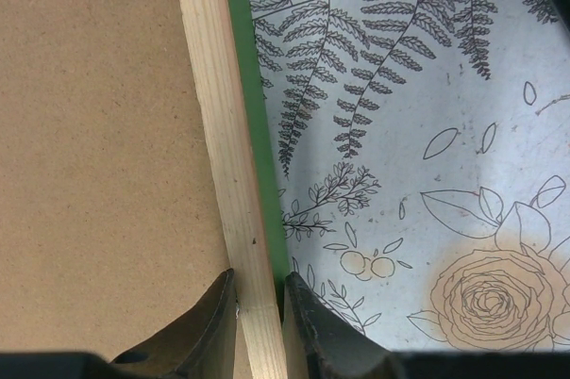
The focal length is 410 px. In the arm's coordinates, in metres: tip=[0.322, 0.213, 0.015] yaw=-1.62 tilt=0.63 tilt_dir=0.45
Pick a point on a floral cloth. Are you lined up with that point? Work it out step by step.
Floral cloth: pixel (468, 181)
Spot straight below the gripper: (260, 281)
Gap right in the image ~ 0.065 m
Gap up in the image ~ 0.038 m
Image right, in the arm's axes = (cos(yaw), sin(yaw)) = (cos(-1.62), sin(-1.62)) = (-0.049, -0.999)
Image up, in the arm's axes = (-sin(yaw), cos(yaw)) = (0.999, -0.049)
Move = gap right * image right + gap up * image up = 0.065 * (-0.049, -0.999) + 0.038 * (0.999, -0.049) = (0.035, -0.067) m
New position = tip + move = (0.322, 0.213) + (0.035, -0.067) = (0.357, 0.146) m
Distance to move = sqrt(0.035**2 + (-0.067)**2) = 0.076 m
Lined up (within 0.02 m)? 0.076 >= 0.02, so no
